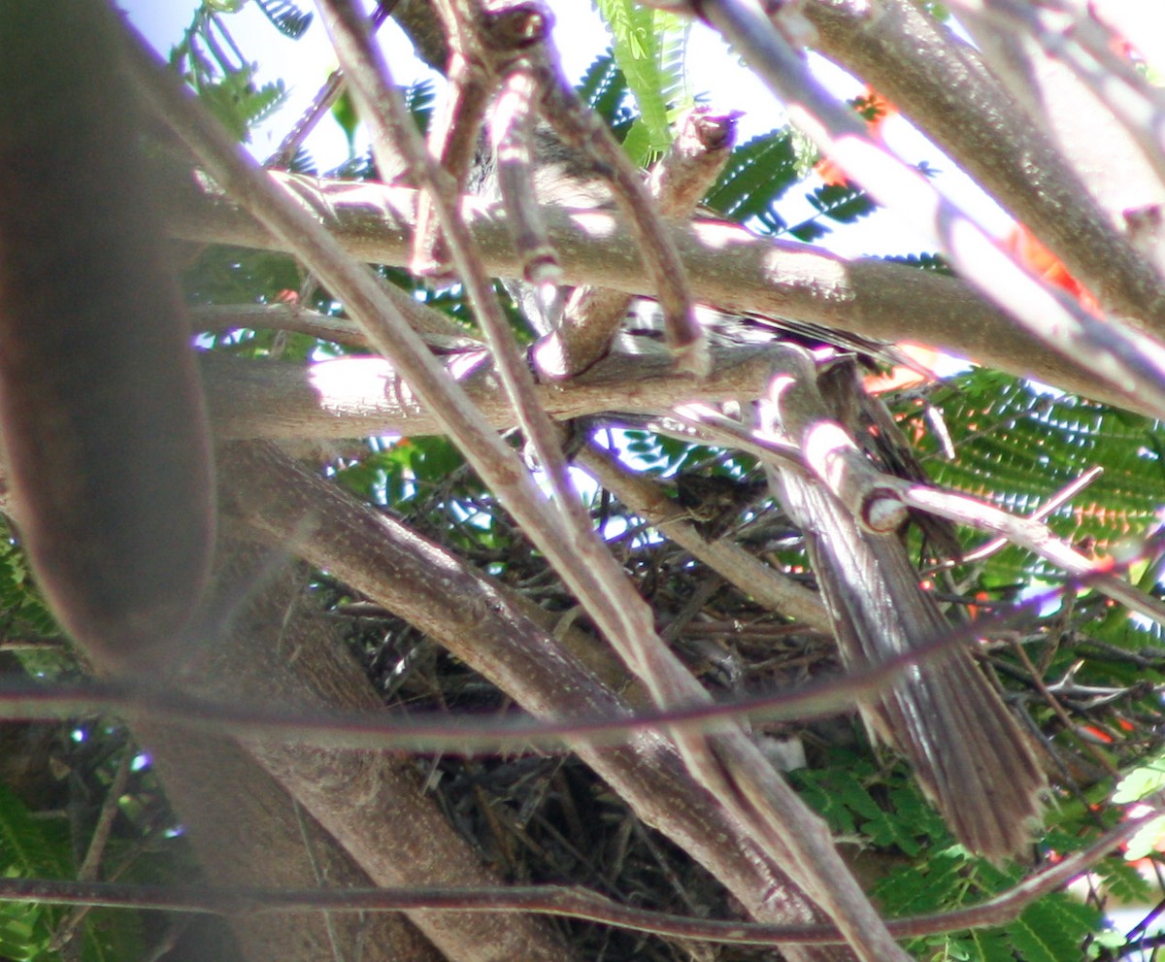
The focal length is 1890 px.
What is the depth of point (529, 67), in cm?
69.5
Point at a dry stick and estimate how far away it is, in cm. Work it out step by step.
Location: (404, 414)
Edges: (209, 404), (763, 381)
Size in the image = √((763 − 209)² + (404 − 381)²) = 554 px
Physical size ≈ 29.1 cm
Distance from the camera = focal length × physical size / size in the image = 1890 × 29.1 / 554 = 99.3 cm
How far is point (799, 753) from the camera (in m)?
1.308
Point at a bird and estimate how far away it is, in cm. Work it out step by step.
Location: (855, 563)
Edges: (541, 126), (1030, 843)
Size in the image = √((1030 − 541)² + (843 − 126)²) = 868 px
Physical size ≈ 48.6 cm
Distance from the camera = focal length × physical size / size in the image = 1890 × 48.6 / 868 = 105.8 cm
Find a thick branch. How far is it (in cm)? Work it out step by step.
Location: (707, 264)
Edges: (169, 194), (1148, 412)
Size in the image = √((1148 − 169)² + (412 − 194)²) = 1003 px
Physical size ≈ 46.9 cm
Distance from the camera = focal length × physical size / size in the image = 1890 × 46.9 / 1003 = 88.4 cm
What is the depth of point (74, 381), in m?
0.562
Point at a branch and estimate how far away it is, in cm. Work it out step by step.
Location: (500, 658)
Edges: (229, 448), (812, 910)
Size in the image = √((812 − 229)² + (910 − 448)²) = 744 px
Physical size ≈ 42.0 cm
Distance from the camera = focal length × physical size / size in the image = 1890 × 42.0 / 744 = 106.7 cm
